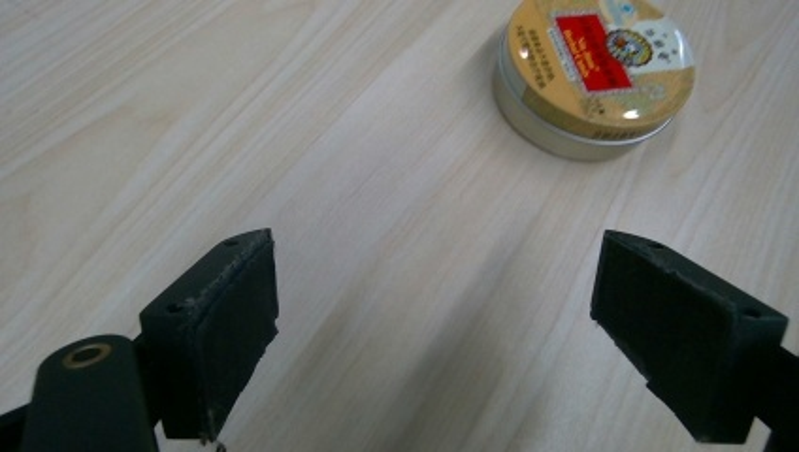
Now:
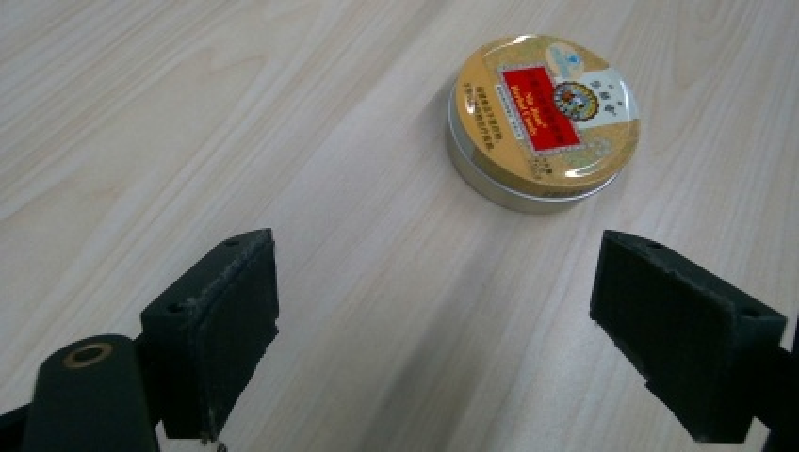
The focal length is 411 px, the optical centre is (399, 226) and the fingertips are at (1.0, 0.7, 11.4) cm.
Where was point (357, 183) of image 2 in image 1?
[403, 124]
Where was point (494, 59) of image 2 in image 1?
[547, 4]
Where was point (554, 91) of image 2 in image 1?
[607, 37]
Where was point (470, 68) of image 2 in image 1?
[522, 12]
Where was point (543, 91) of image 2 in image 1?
[596, 36]
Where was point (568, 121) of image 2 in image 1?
[621, 66]
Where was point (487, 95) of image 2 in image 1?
[539, 37]
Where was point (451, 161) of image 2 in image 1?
[498, 106]
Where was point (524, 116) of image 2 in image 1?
[577, 59]
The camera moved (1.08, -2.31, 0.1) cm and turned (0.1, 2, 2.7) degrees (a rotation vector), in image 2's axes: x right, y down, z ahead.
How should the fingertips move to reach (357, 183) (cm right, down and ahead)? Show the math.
In image 1: (403, 124)
Lens distortion: small
Without the rotation = (403, 124) rotated by (-0.1, -2, -2.7) degrees = (384, 125)
Shift in y = 125 - 183 = -58 px
Pixels from centre = 125 - 226 = -101 px
Depth = (focal length * move down - pixels from centre * move ahead) / shift = (411 * (-2.31) - (-101) * 0.1) / (-58) = (-949.41 - (-10.1)) / (-58) = -939.31 / (-58) = 16.2 cm
Right of the camera = (x - centre x) * depth / focal length = (357 - 399) * 16.2 / 411 = -1.7 cm
Down from the camera = (y - centre y) * depth / focal length = (183 - 226) * 16.2 / 411 = -1.7 cm
From the fingertips = (right, down, depth) - fingertips = (-1.7, -1.7, 16.2) - (1.0, 0.7, 11.4) = (-2.7, -2.4, 4.8) cm
Would closing now pinch that exact spot? no
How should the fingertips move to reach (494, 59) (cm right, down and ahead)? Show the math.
In image 1: (547, 4)
Lens distortion: small
Without the rotation = (547, 4) rotated by (-0.1, -2, -2.7) degrees = (520, 1)
Shift in y = 1 - 59 = -58 px
Pixels from centre = 1 - 226 = -225 px
Depth = (focal length * move down - pixels from centre * move ahead) / shift = (411 * (-2.31) - (-225) * 0.1) / (-58) = (-949.41 - (-22.5)) / (-58) = -926.91 / (-58) = 16.0 cm
Right of the camera = (x - centre x) * depth / focal length = (494 - 399) * 16.0 / 411 = 3.7 cm
Down from the camera = (y - centre y) * depth / focal length = (59 - 226) * 16.0 / 411 = -6.5 cm
From the fingertips = (right, down, depth) - fingertips = (3.7, -6.5, 16.0) - (1.0, 0.7, 11.4) = (2.7, -7.2, 4.6) cm
Would closing now pinch that exact spot? no
